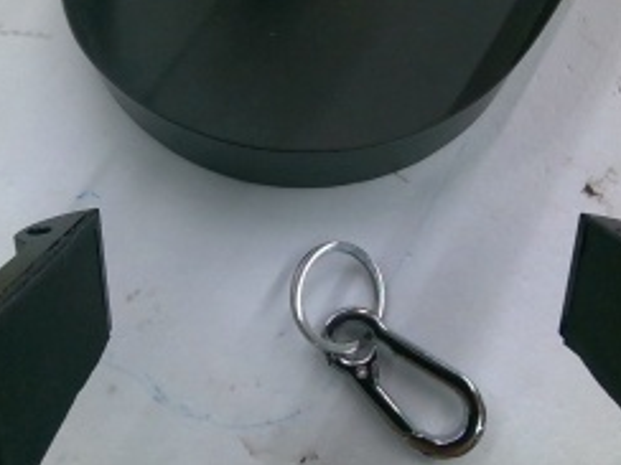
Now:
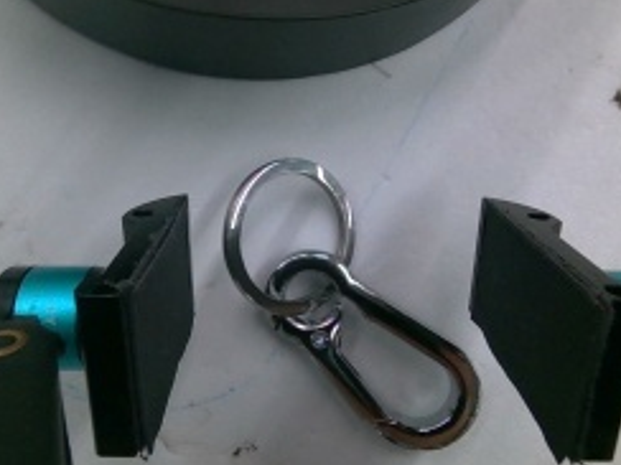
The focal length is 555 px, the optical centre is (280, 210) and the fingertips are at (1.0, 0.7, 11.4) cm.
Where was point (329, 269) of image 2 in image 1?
[368, 320]
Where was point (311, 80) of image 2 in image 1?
[351, 186]
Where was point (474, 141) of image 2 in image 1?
[475, 225]
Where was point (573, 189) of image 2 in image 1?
[556, 259]
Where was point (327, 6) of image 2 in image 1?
[361, 134]
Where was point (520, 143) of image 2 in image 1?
[511, 226]
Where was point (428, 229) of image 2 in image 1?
[443, 292]
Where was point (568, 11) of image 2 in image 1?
[542, 127]
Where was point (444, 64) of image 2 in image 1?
[448, 171]
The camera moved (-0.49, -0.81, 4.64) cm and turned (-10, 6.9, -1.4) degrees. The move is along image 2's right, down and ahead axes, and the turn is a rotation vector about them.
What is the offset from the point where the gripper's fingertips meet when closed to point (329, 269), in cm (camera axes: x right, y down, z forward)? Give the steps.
Same point in image 1: (368, 320)
Lens distortion: small
With the camera's turn undone = (368, 320) rotated by (10, -6.9, 1.4) degrees = (298, 222)
Disparity in y = 222 − 269 = -47 px
Pixels from centre = 222 − 210 = 12 px
Depth = (focal length × move down − pixels from centre × move ahead) ÷ disparity = (555 × (-0.81) − 12 × 4.64) ÷ (-47) = (-449.55 − 55.68) ÷ (-47) = -505.23 ÷ (-47) = 10.7 cm
Right of the camera = (x − centre x) × depth ÷ focal length = (329 − 280) × 10.7 ÷ 555 = 0.9 cm
Down from the camera = (y − centre y) × depth ÷ focal length = (269 − 210) × 10.7 ÷ 555 = 1.1 cm
From the fingertips = (right, down, depth) − fingertips = (0.9, 1.1, 10.7) − (1.0, 0.7, 11.4) = (-0.1, 0.4, -0.7) cm
If I closed now, would that point be between the fingertips? yes
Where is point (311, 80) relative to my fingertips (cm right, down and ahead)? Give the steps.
Same point in image 1: (351, 186)
Lens distortion: small
With the camera's turn undone = (351, 186) rotated by (10, -6.9, 1.4) degrees = (286, 89)
Disparity in x = 286 − 311 = -25 px
Pixels from centre = 286 − 280 = 6 px
Depth = (focal length × move right − pixels from centre × move ahead) ÷ disparity = (555 × (-0.49) − 6 × 4.64) ÷ (-25) = (-271.95 − 27.84) ÷ (-25) = -299.79 ÷ (-25) = 12.0 cm
Right of the camera = (x − centre x) × depth ÷ focal length = (311 − 280) × 12.0 ÷ 555 = 0.7 cm
Down from the camera = (y − centre y) × depth ÷ focal length = (80 − 210) × 12.0 ÷ 555 = -2.8 cm
From the fingertips = (right, down, depth) − fingertips = (0.7, -2.8, 12.0) − (1.0, 0.7, 11.4) = (-0.3, -3.5, 0.6) cm
If I closed now, would that point be between the fingertips? no
